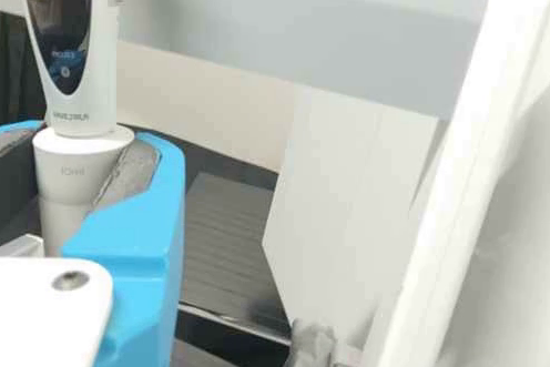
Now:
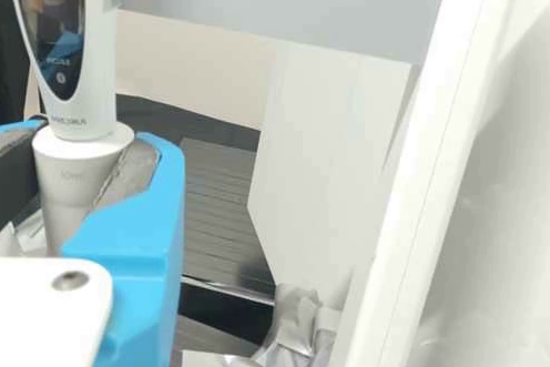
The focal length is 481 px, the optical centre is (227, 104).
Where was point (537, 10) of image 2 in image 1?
out of view
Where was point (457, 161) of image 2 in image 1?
[479, 205]
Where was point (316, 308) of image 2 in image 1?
[332, 344]
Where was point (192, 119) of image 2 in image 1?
[206, 154]
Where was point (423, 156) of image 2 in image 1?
[448, 200]
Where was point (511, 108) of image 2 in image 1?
[526, 162]
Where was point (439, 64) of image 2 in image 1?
[465, 120]
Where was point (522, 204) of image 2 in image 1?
[535, 250]
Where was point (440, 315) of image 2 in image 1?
[455, 353]
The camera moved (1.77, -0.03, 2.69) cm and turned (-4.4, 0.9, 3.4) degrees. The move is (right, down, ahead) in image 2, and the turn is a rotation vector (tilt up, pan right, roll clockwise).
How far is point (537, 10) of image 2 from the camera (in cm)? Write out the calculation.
In image 1: out of view, so can't triangulate
Depth ≈ 18.5 cm
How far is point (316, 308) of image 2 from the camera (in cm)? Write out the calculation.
In image 1: (332, 344)
Lens distortion: small
Without the rotation = (332, 344) rotated by (4.4, -0.9, -3.4) degrees = (333, 293)
Parallax in x = 333 − 316 = 17 px
Pixels from centre = 333 − 227 = 106 px
Depth = (focal length × move right − pixels from centre × move ahead) ÷ parallax = (481 × 1.77 − 106 × 2.69) ÷ 17 = (851.37 − 285.14) ÷ 17 = 566.23 ÷ 17 = 33.3 cm
